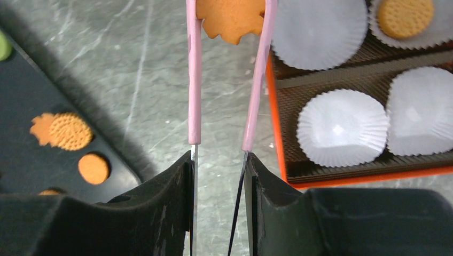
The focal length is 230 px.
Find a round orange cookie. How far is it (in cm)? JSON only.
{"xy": [405, 15], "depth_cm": 22.5}
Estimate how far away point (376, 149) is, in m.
0.251
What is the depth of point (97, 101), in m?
0.298
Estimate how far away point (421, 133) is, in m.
0.258
